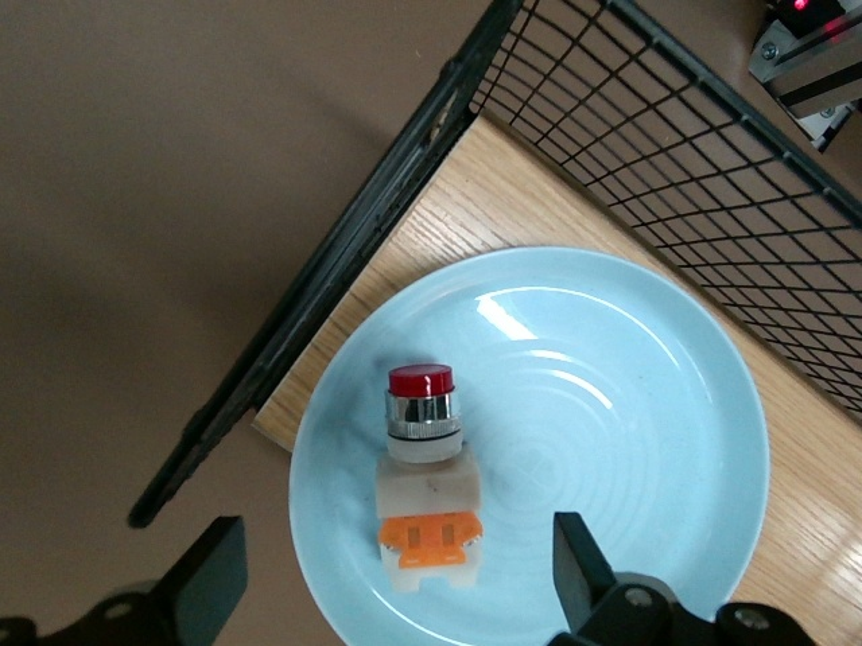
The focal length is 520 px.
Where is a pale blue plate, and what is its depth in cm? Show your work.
Position in the image: (633, 446)
Opposite edges: (294, 446), (768, 446)
Size in pixels = 768 - 294 = 474 px
Actual size ≈ 18.0 cm
Distance from the camera = focal length × actual size / size in pixels = 520 × 18.0 / 474 = 19.7 cm
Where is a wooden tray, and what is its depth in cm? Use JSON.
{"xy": [451, 202], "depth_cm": 20.3}
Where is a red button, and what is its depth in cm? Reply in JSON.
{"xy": [424, 471], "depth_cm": 17.9}
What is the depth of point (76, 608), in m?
0.374
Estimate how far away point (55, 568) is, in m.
0.368
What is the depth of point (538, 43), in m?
0.350
